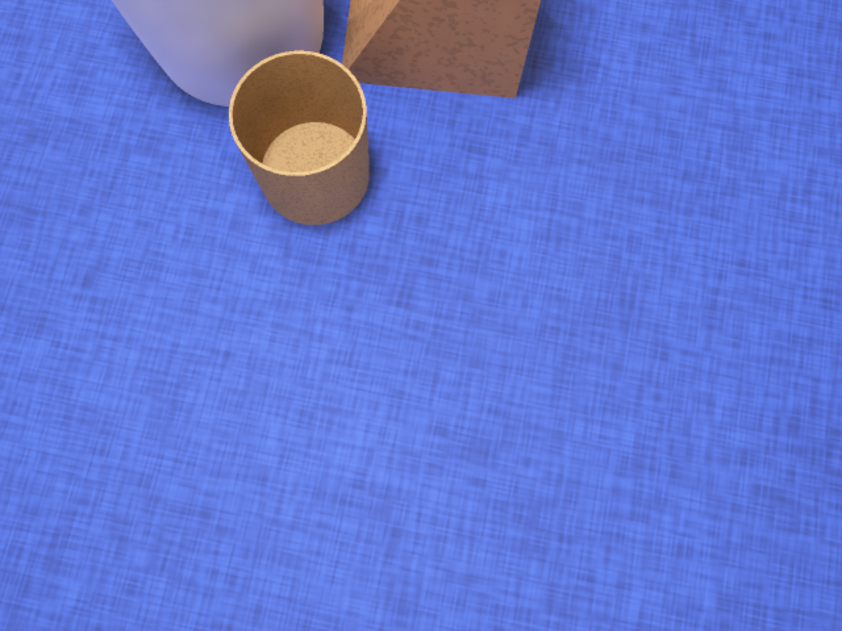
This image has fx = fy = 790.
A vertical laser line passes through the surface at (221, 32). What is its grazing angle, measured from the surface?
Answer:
3 degrees
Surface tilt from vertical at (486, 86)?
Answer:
0 degrees
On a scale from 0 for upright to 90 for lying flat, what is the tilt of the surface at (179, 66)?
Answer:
5 degrees
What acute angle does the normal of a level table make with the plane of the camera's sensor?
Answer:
76 degrees
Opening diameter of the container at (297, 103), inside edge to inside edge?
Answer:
4.1 cm
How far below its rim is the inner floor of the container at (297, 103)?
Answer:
4.4 cm
